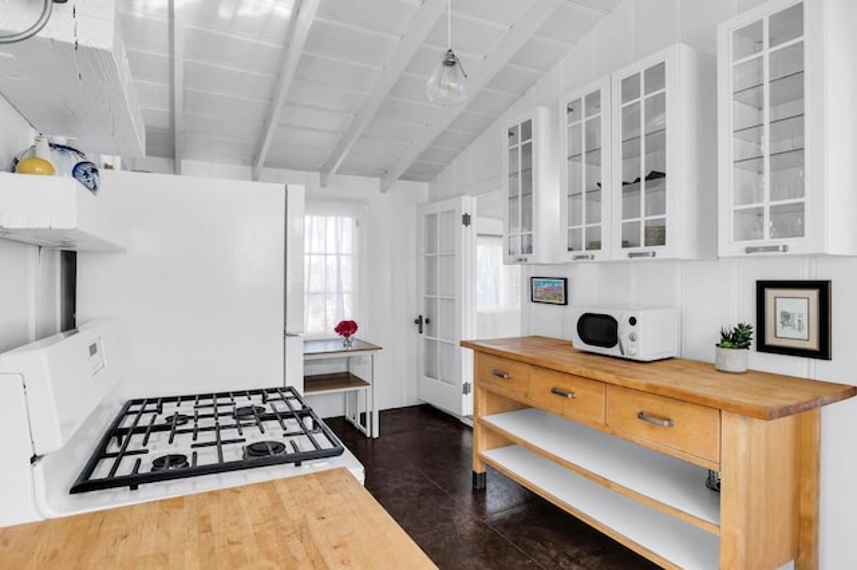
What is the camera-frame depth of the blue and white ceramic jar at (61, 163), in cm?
130.2
